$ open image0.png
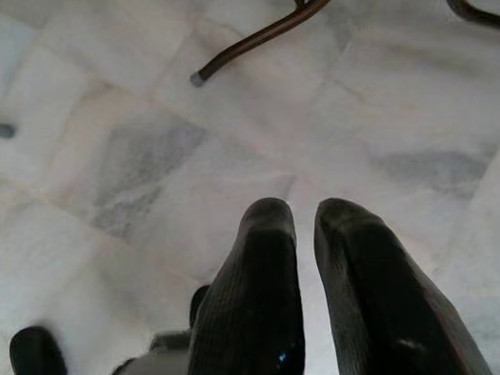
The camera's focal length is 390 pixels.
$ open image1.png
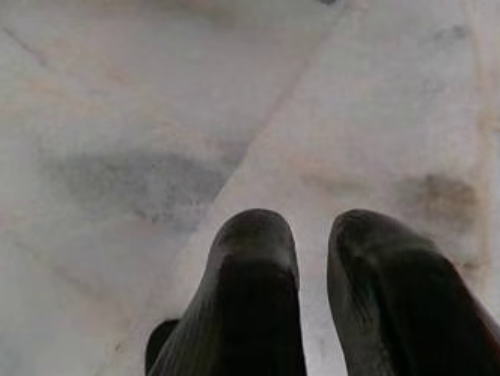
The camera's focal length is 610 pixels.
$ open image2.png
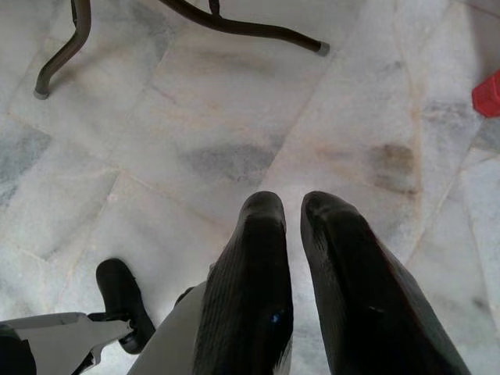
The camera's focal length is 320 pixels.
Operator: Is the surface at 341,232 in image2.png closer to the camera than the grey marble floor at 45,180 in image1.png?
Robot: Yep
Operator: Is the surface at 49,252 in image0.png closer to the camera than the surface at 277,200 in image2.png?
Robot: Nope
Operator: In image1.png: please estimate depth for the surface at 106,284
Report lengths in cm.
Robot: Approx. 65.1 centimeters
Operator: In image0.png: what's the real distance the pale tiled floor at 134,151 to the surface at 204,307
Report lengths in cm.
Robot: Approx. 68.8 centimeters
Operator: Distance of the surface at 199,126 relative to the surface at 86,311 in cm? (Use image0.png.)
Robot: Approx. 38.2 centimeters
